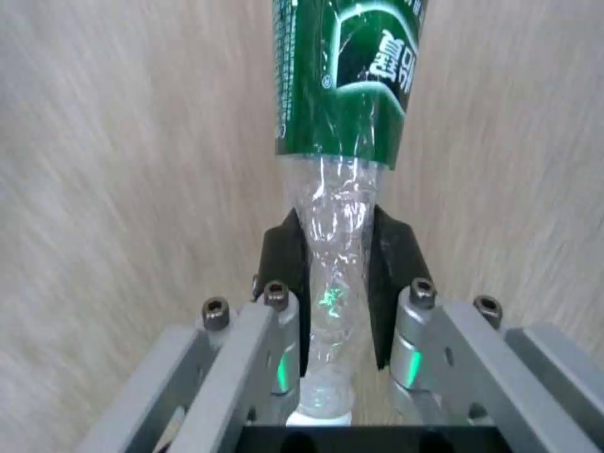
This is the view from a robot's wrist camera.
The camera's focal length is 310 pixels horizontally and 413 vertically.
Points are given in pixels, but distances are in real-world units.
[request] Any idea how far pixel (67, 105) is from pixel (450, 94)?
[reply] ~31.6 cm
[request] Any idea how far pixel (54, 109) is from pixel (500, 77)?
[reply] ~36.9 cm
[request] Any idea how far pixel (205, 170) is from pixel (582, 177)?
[reply] ~30.4 cm
[request] Is pixel (54, 109) more distant from the camera than 14 cm? Yes or no?
[reply] yes
[request] Say the depth of pixel (67, 105).
[reply] ~24.3 cm
[request] Checking: how far is pixel (582, 177) from my camera right now?
[reply] ~24.2 cm
